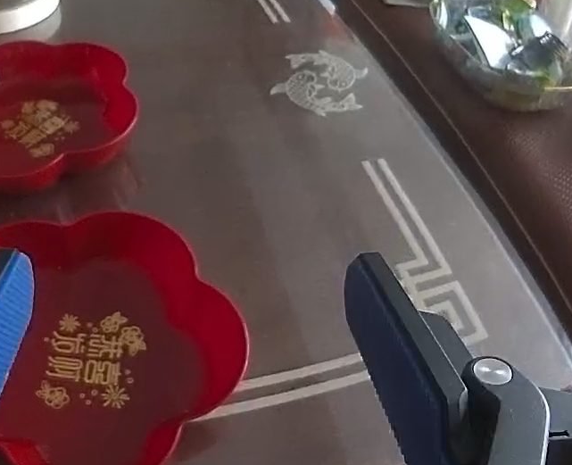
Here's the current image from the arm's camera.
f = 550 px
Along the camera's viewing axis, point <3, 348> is 9.7 centimeters out.
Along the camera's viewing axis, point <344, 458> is 30.1 centimeters out.
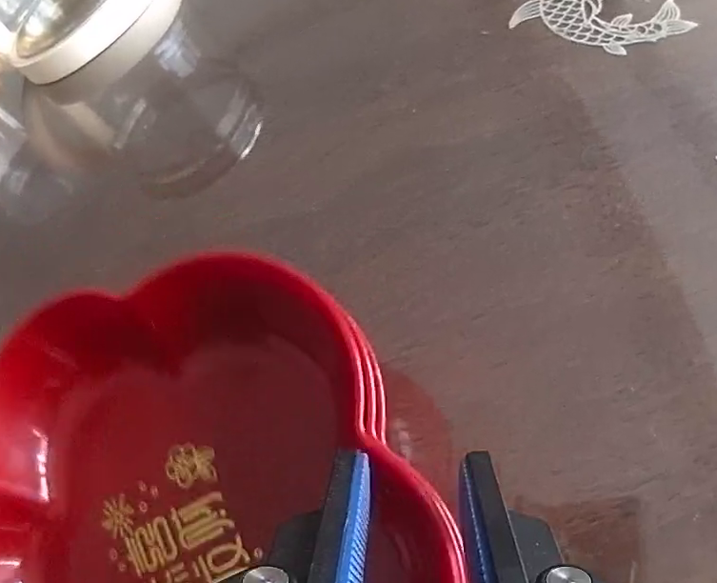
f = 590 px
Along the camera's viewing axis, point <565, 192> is 20.4 centimeters out.
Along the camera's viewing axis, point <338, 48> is 28.0 centimeters out.
